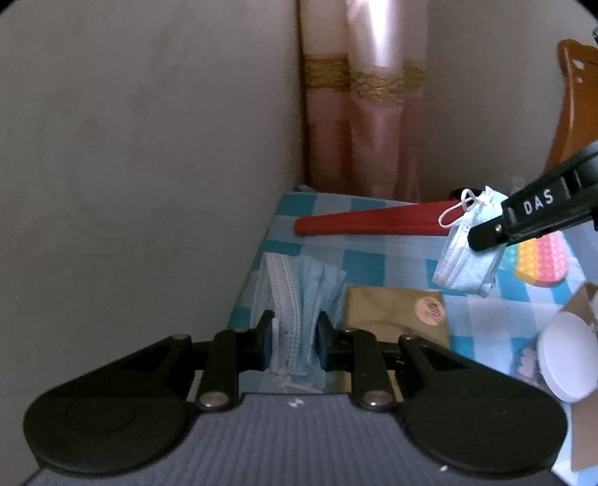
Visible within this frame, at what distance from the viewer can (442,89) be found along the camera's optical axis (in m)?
0.78

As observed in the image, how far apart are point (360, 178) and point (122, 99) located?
45.1cm

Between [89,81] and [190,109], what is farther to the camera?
[190,109]

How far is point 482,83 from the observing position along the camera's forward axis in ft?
2.30

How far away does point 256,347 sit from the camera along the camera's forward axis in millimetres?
99

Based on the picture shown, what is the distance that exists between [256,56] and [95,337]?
30.2 centimetres

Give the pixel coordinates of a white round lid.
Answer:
[568,359]

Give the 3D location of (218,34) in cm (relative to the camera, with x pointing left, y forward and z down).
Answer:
(6.4, 17.2, -17.9)

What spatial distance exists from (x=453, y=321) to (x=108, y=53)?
0.36 m

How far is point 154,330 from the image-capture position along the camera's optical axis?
16.5 centimetres

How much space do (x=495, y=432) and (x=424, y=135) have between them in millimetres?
1092

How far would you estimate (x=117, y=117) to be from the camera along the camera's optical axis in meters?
0.11

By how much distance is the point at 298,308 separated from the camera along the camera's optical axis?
0.13 m

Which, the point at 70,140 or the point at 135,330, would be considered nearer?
the point at 70,140

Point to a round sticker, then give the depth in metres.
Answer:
(429,311), 0.212 metres

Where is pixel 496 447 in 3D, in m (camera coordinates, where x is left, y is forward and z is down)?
(-0.038, 0.032, 0.038)

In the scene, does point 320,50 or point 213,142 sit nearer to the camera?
point 213,142

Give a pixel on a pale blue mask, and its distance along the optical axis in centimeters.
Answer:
[299,299], 13.8 centimeters

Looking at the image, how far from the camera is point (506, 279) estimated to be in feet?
0.98

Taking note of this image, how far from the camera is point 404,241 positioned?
36.2cm
